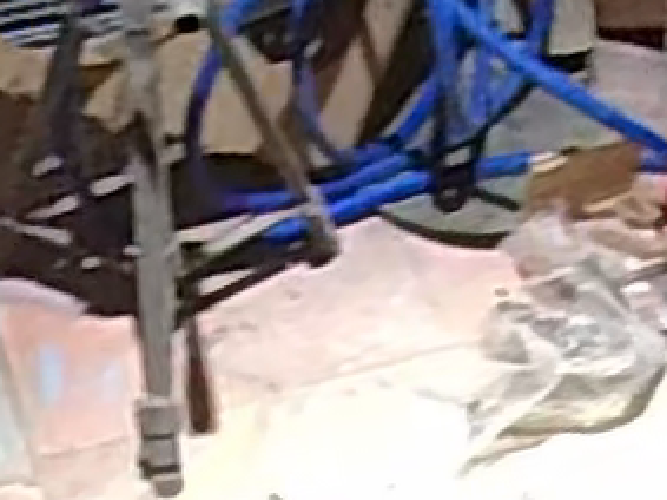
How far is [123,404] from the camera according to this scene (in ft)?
4.326

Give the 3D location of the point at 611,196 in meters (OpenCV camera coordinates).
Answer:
(0.274, -0.052, 1.494)

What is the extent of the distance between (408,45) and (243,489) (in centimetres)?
49.1

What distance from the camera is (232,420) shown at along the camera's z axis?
1334 millimetres

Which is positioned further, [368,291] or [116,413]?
[368,291]

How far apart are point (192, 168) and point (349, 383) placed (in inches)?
9.28

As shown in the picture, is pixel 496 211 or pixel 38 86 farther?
pixel 496 211

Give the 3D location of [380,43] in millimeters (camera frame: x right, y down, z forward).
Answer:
(46, -201, 1490)

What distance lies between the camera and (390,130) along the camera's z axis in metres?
1.539

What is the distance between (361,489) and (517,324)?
7.46 inches

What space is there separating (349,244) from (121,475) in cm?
34.7

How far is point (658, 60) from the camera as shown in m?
1.619

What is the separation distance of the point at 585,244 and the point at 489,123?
22.8cm

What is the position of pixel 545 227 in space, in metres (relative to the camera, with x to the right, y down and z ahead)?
(0.190, -0.020, 1.359)

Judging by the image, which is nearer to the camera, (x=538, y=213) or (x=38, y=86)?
(x=38, y=86)

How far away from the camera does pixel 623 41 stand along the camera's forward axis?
1.620 meters

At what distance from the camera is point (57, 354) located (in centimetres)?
135.6

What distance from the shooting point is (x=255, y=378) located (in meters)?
1.363

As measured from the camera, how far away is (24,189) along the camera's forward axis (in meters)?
1.404

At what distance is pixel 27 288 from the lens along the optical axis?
1422 mm

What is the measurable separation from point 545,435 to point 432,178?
1.186ft
